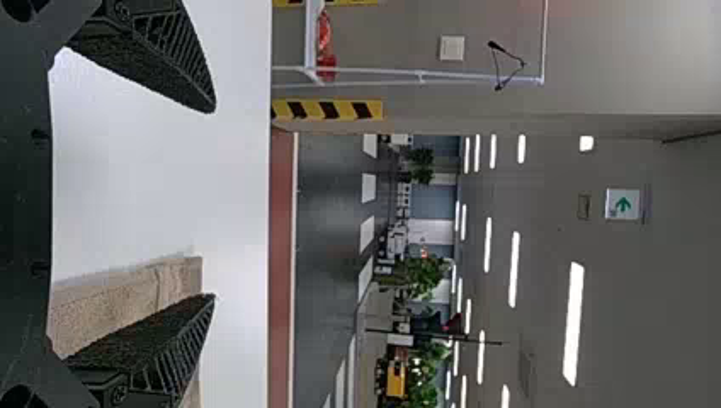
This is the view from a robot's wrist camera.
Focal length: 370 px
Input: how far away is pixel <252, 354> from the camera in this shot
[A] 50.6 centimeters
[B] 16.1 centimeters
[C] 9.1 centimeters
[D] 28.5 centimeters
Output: [A]
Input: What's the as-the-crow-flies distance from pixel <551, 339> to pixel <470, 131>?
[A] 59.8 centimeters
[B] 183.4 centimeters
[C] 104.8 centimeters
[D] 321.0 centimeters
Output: [D]
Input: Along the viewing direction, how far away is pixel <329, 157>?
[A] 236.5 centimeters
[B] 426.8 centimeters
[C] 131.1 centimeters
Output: [B]
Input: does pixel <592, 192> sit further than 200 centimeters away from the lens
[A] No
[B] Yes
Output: [B]
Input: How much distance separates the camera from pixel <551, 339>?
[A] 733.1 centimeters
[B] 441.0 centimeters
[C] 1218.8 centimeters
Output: [B]
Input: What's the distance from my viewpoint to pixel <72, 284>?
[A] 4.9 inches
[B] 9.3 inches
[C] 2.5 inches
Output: [B]
